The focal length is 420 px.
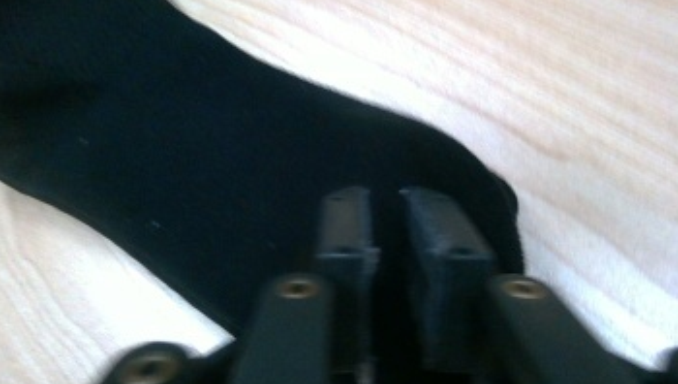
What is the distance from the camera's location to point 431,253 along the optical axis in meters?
0.078

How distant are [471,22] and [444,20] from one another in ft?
0.033

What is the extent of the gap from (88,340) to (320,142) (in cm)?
9.4

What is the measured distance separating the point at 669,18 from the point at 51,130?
8.70 inches

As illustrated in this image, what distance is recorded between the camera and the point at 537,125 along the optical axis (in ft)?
0.452

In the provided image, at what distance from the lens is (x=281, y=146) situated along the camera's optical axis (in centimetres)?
13.2

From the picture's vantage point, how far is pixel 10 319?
13.5 centimetres

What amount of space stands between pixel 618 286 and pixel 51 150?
0.592ft

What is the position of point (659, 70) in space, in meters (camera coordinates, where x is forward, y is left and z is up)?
(0.140, -0.108, 0.041)

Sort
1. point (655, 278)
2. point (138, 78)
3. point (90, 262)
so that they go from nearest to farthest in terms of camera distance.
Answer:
point (655, 278), point (90, 262), point (138, 78)

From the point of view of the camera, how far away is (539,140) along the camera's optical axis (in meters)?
0.135

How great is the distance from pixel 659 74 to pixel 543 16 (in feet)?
0.144

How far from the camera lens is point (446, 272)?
0.241 feet

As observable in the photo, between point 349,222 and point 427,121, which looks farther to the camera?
point 427,121

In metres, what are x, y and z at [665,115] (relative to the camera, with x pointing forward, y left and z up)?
(0.133, -0.105, 0.025)

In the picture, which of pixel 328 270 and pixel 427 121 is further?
pixel 427 121

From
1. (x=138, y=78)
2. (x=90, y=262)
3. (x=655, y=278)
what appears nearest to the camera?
(x=655, y=278)

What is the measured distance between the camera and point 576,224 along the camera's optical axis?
123 millimetres

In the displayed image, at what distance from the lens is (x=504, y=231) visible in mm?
107

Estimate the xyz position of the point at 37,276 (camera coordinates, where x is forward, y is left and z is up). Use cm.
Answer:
(14.0, 10.0, -2.8)

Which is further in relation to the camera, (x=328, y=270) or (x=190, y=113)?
(x=190, y=113)

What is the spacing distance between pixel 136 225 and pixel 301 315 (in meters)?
0.079

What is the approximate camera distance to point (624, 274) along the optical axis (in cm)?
11.5
